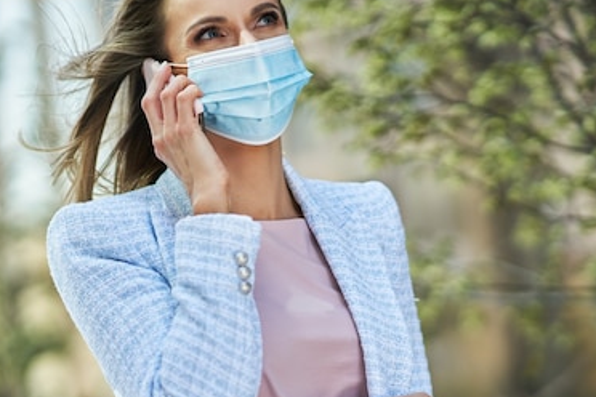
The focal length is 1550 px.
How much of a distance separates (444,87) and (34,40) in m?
4.53

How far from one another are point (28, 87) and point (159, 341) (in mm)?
6799

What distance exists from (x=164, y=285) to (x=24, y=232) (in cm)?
666

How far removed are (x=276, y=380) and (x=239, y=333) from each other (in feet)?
0.53

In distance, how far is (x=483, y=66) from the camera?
4810 millimetres

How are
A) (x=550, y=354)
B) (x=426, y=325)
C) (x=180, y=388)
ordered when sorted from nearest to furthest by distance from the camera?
(x=180, y=388) → (x=426, y=325) → (x=550, y=354)

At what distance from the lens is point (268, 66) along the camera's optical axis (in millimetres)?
2435

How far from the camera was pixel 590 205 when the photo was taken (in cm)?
470

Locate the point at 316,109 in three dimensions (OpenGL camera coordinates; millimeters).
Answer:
(52, 253, -4417)

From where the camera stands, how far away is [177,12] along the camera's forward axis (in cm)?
254

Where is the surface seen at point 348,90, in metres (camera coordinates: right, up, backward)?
(0.14, 0.30, -4.25)

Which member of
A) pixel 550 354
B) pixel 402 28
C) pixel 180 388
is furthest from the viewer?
pixel 550 354

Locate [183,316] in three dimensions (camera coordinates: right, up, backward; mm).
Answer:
(-164, -168, -2217)

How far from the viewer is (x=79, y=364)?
12.0 meters

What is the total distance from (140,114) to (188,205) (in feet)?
1.04

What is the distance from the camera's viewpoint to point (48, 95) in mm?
2738

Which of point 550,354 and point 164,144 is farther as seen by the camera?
point 550,354

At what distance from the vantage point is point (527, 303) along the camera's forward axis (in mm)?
5215

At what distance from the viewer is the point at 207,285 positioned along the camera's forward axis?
7.27 ft

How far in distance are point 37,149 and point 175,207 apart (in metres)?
0.44

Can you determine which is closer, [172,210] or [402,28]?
[172,210]

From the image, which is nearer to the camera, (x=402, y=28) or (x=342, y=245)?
(x=342, y=245)

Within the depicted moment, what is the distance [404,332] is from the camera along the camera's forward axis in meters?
2.46
